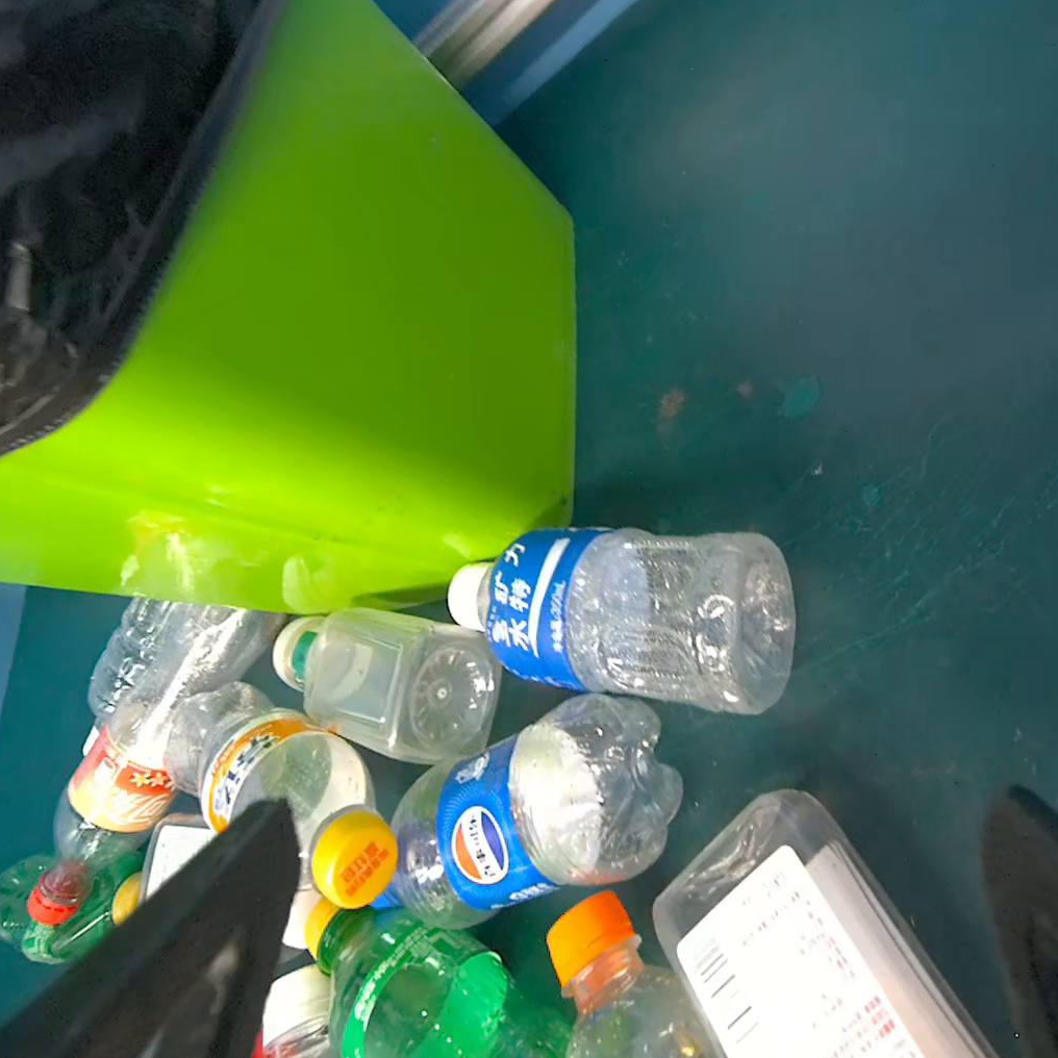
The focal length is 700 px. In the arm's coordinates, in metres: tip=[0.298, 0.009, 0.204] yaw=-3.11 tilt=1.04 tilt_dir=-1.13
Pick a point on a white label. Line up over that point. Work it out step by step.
White label: at (809, 1026)
Where the gripper would land: (935, 803)
Gap right in the image ≈ -0.037 m
Gap up in the image ≈ -0.054 m
Image right, in the arm's axes = (cos(yaw), sin(yaw)) = (cos(-3.11), sin(-3.11)) = (-1.000, -0.032)
Image up, in the arm's axes = (-sin(yaw), cos(yaw)) = (0.032, -1.000)
Move = gap right × image right + gap up × image up = -0.037 × (-1.000, -0.032) + (-0.054) × (0.032, -1.000) = (0.035, 0.055) m
Target = tip + move = (0.298, 0.009) + (0.035, 0.055) = (0.333, 0.064) m
Distance to move = √(0.035² + 0.055²) = 0.065 m
Lined up before the move (within 0.02 m)? 0.065 ≥ 0.02, so no
